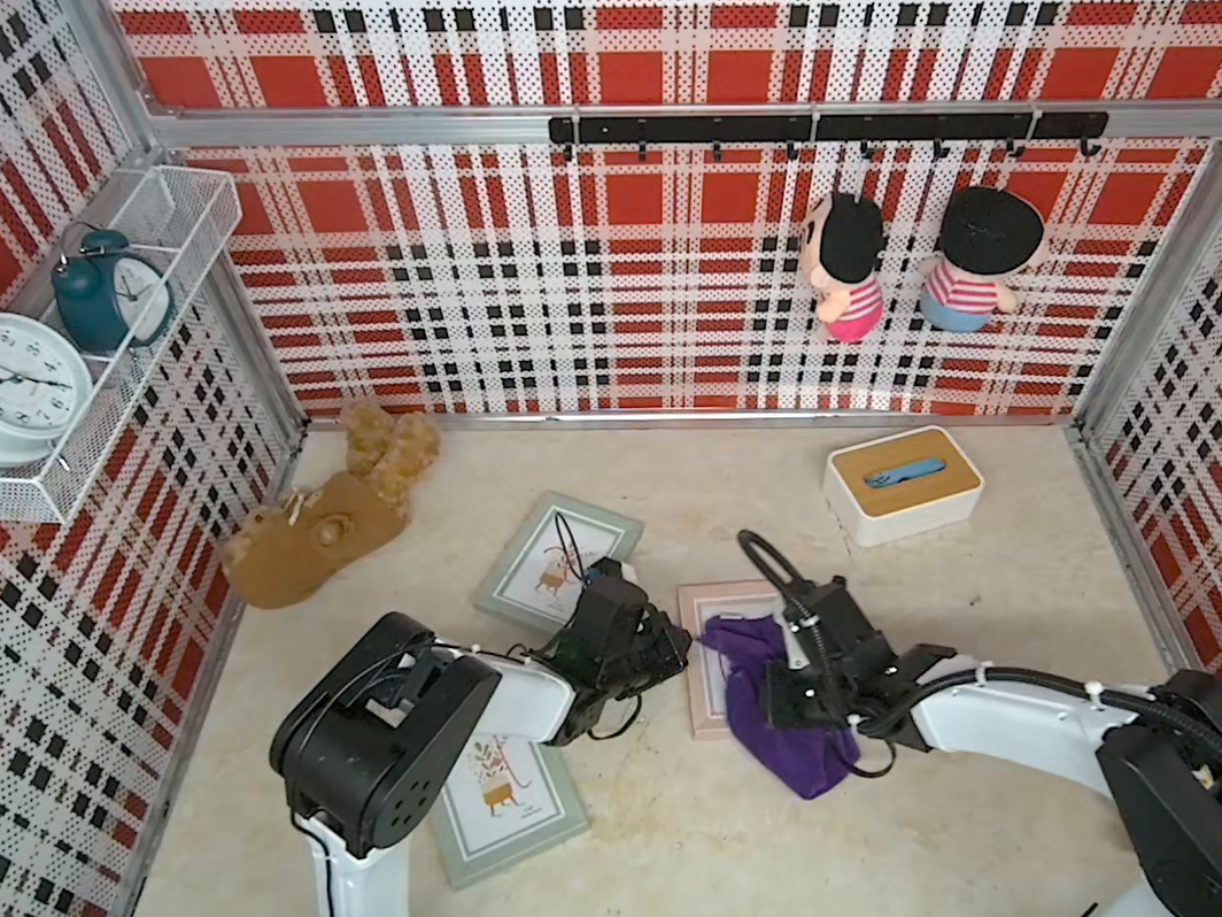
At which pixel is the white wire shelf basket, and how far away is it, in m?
(182, 220), 0.921 m
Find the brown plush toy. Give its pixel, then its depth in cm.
(289, 548), 98.1 cm
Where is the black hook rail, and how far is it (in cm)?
(1088, 129), 90.0 cm
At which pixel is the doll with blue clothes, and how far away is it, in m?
(990, 234), 0.940 m
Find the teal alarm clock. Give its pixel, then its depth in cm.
(113, 298), 72.1 cm
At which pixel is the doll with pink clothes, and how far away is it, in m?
(843, 239), 0.949 m
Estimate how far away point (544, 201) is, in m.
1.01
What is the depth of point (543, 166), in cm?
97.8
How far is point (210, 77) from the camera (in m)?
0.89
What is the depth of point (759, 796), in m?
0.89
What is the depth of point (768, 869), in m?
0.85
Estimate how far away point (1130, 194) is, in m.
1.00
